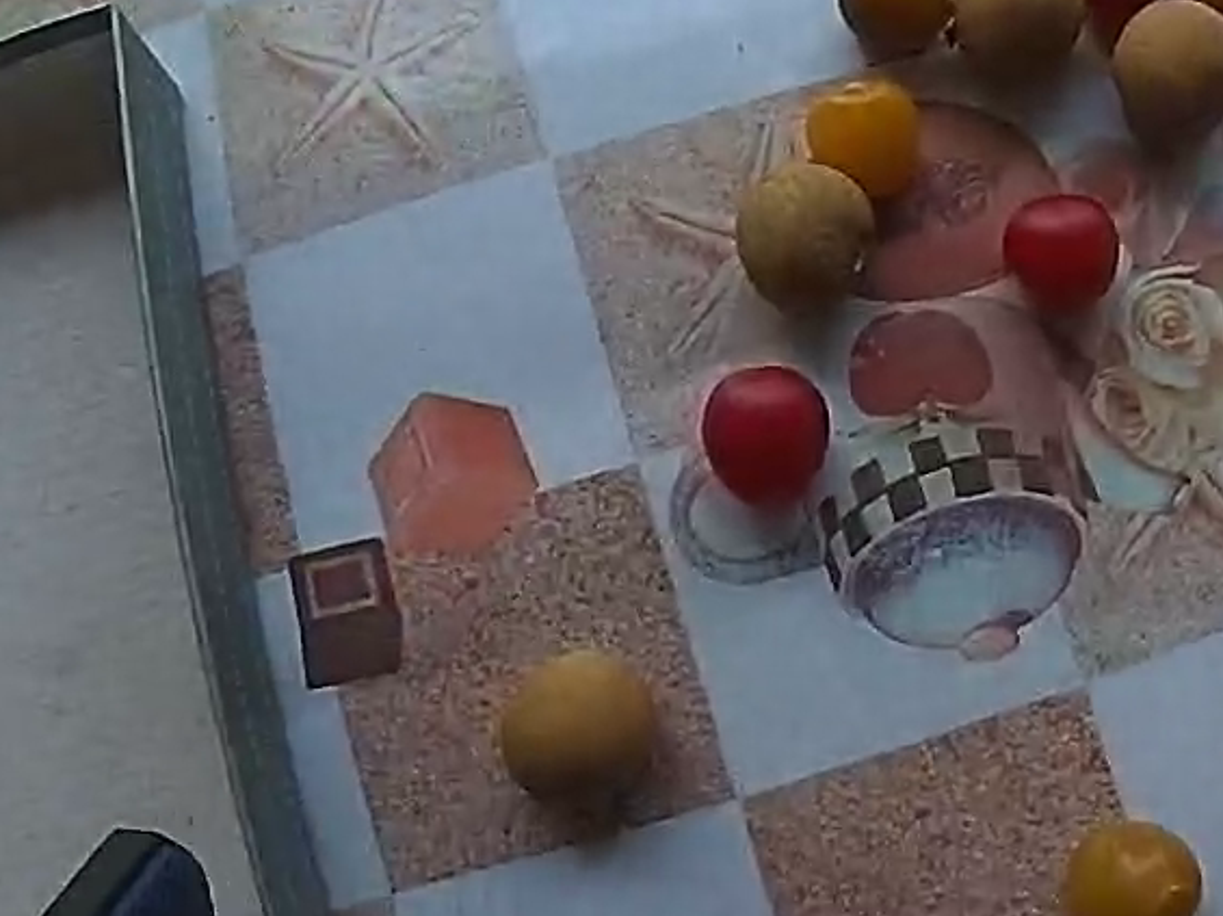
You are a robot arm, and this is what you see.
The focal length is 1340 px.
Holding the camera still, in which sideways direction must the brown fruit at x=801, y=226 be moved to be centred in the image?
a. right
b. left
b. left
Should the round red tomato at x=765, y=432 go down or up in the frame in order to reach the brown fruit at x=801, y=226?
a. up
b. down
a. up
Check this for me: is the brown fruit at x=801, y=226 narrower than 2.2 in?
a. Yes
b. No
a. Yes
